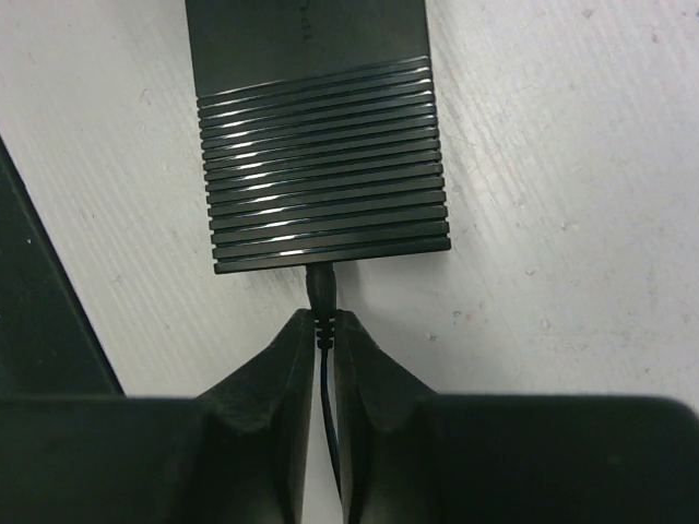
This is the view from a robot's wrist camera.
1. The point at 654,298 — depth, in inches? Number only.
5.7
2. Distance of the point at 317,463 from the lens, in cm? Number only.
16.4
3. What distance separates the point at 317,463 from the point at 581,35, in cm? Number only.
16.0
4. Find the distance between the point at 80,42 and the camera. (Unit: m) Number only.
0.163
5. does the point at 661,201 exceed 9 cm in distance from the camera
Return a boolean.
true
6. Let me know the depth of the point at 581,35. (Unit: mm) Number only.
141
